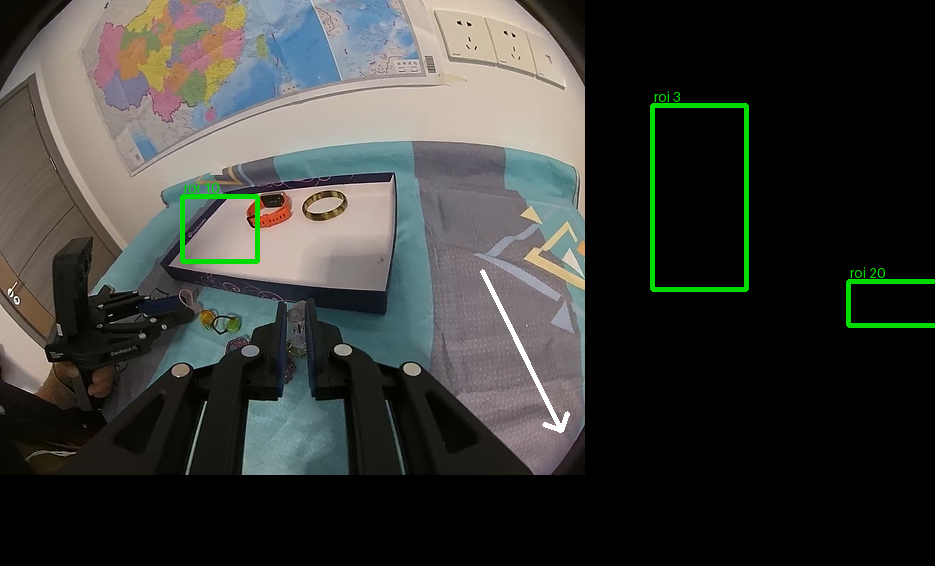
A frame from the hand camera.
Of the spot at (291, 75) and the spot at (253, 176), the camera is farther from the spot at (253, 176).
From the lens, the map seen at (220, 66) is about 29.6 centimetres away.
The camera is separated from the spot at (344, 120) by 31.8 centimetres.
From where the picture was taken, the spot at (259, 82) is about 30.9 centimetres away.
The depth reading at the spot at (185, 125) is 42.5 centimetres.
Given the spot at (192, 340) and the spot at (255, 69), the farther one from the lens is the spot at (255, 69).
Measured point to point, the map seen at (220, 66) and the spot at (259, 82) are 9.4 centimetres apart.
